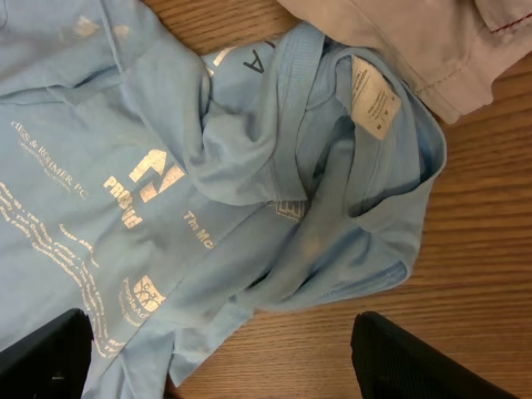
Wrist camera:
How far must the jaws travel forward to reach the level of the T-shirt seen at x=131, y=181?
192 mm ahead.
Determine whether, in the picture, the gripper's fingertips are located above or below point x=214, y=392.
The gripper's fingertips appear above point x=214, y=392 in the picture.
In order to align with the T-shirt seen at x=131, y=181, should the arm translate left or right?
Left.
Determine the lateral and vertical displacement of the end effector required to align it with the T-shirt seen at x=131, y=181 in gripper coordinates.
Go 72 mm to the left and 35 mm down.
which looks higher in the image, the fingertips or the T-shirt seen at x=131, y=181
The T-shirt seen at x=131, y=181 is higher in the image.
